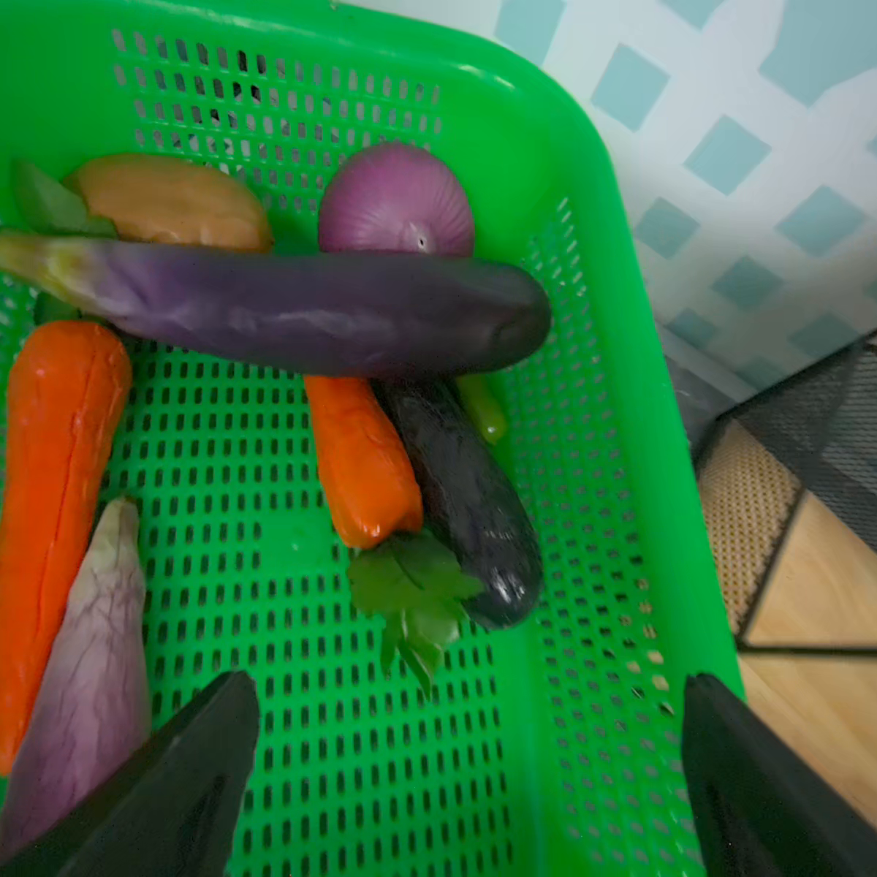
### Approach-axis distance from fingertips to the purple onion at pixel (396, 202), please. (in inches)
It's 6.6 inches.

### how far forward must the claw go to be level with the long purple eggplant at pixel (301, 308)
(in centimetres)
Approximately 12.0 centimetres.

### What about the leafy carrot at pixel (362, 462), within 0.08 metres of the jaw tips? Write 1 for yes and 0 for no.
0

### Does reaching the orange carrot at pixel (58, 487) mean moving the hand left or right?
My answer: left.

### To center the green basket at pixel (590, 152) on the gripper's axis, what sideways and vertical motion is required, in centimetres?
To line the gripper up with the green basket at pixel (590, 152) in its own frame, it should move 5.8 centimetres to the right and 9.1 centimetres up.

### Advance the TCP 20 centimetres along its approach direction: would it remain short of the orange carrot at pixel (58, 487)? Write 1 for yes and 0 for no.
0

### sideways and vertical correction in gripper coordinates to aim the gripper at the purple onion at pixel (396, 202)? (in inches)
Shift 1.0 inches to the left and 2.9 inches up.

